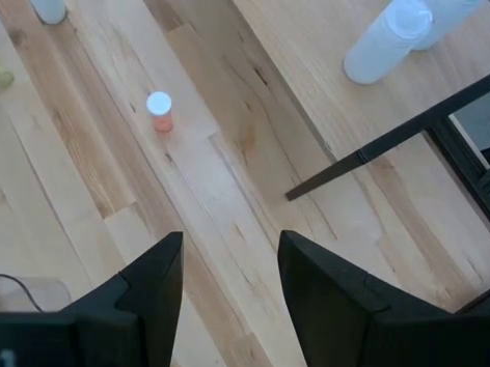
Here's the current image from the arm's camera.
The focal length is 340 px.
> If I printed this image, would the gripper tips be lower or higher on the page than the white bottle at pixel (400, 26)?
Lower
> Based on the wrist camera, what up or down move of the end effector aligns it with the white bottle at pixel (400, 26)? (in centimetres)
Up by 7.8 centimeters
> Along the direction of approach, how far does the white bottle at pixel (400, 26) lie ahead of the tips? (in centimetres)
Approximately 14.5 centimeters
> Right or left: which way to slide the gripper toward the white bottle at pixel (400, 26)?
Right
